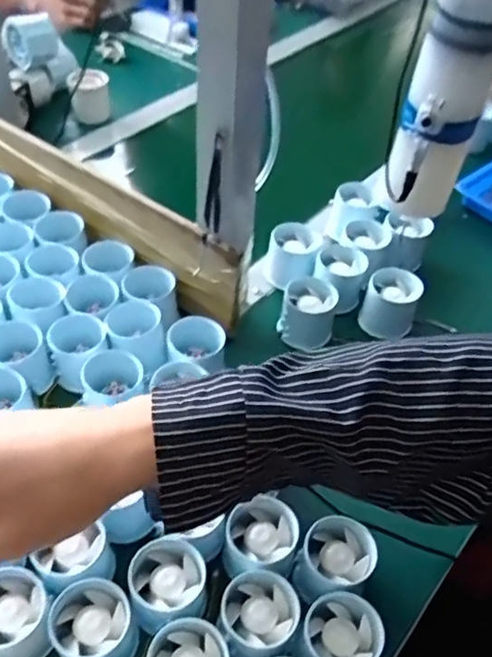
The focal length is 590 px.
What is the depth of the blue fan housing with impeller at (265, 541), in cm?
43.5
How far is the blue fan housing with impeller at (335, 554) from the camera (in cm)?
42.9
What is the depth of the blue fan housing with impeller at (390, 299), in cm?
60.0
